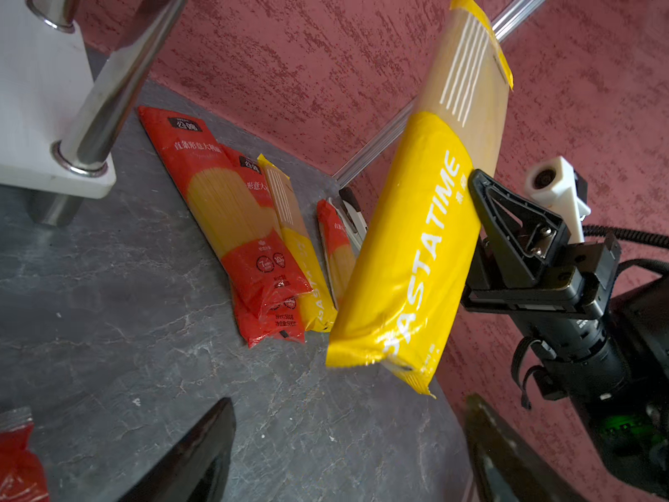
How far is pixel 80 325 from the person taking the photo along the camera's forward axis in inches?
8.56

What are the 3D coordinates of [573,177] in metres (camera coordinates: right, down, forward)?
(0.206, -0.059, 0.231)

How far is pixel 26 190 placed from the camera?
23.9 cm

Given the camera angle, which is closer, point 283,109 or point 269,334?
point 269,334

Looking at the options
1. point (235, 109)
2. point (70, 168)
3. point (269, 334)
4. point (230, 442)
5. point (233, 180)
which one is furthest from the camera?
point (235, 109)

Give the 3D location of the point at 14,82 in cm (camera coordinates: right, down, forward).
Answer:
(-22.3, -11.0, 20.9)

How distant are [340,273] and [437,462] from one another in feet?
1.094

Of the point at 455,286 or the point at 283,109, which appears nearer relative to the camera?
the point at 455,286

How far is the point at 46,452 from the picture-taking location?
17.5 cm

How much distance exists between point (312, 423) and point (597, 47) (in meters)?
0.848

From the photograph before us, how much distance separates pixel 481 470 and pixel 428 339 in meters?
0.082

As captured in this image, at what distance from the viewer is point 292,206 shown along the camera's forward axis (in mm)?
483

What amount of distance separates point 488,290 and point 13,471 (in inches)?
11.28

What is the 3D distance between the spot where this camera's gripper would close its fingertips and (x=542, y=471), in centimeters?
5.4

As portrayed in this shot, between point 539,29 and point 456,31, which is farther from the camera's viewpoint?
point 539,29

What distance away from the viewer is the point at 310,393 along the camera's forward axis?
1.124ft

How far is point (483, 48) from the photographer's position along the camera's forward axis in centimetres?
21.6

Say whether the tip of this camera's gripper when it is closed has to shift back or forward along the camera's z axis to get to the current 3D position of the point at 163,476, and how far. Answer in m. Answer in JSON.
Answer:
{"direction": "back", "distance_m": 0.028}

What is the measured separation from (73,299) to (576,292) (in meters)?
0.350

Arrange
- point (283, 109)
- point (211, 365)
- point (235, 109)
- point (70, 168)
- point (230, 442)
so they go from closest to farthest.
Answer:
point (230, 442) < point (70, 168) < point (211, 365) < point (235, 109) < point (283, 109)

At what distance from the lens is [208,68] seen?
1.585 ft

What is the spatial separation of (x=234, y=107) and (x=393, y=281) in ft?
1.775

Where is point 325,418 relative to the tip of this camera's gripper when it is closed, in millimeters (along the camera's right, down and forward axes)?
(-13, 136, 244)

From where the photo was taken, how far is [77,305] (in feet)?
0.732

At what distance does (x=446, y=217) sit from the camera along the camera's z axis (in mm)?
173

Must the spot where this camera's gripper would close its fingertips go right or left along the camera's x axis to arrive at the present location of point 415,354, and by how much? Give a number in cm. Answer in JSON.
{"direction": "right", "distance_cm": 4.1}

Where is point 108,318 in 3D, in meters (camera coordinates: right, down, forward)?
(-0.177, 0.049, 0.233)
